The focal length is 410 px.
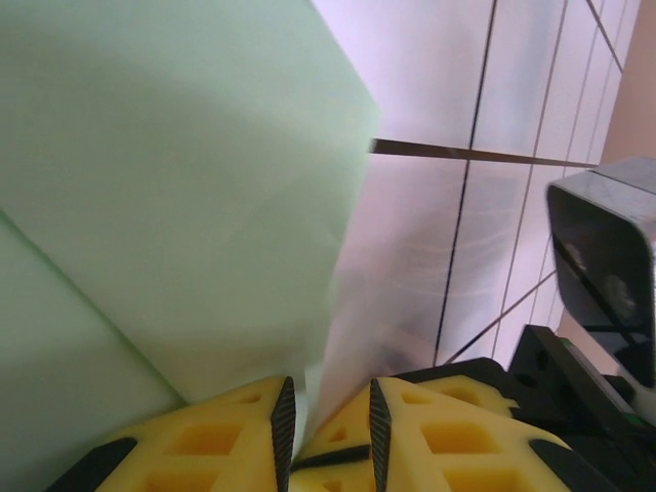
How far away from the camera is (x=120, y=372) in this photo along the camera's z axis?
0.224ft

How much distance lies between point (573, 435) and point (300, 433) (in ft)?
0.249

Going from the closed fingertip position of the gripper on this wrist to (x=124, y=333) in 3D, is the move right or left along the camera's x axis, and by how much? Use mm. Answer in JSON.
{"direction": "left", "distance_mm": 35}

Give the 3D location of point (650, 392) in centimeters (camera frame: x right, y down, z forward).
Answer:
(9.1, 4.0, 11.3)

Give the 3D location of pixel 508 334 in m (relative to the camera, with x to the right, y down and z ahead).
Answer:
(0.132, 0.062, 0.292)

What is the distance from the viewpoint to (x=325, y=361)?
0.116m

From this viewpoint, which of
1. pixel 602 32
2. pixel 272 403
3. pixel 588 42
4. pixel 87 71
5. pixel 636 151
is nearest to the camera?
pixel 87 71

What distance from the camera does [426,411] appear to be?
72 mm

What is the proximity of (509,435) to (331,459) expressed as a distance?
2.33 inches

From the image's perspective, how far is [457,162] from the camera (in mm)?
154

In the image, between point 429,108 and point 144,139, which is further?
point 429,108

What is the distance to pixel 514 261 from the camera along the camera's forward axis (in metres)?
0.255

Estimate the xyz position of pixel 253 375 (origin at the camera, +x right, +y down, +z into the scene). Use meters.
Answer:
(-0.017, 0.030, 0.094)

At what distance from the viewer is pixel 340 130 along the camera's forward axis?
0.098 meters

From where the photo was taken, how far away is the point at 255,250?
86mm

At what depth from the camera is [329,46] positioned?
88 mm

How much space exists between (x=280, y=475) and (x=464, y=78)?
136 mm

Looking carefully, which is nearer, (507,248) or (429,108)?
(429,108)

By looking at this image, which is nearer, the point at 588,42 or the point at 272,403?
the point at 272,403

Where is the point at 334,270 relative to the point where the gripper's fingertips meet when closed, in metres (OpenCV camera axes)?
(0.001, -0.028, 0.016)

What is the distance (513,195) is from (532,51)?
7.1 cm

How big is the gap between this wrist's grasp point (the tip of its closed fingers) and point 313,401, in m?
0.025

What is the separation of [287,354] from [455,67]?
0.353ft

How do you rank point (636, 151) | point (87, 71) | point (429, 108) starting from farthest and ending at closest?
point (636, 151) > point (429, 108) > point (87, 71)

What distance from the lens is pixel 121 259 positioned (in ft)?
0.210

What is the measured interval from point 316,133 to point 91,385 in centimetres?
6.5

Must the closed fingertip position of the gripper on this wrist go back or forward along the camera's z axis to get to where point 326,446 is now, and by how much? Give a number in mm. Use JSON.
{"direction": "forward", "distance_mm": 20}
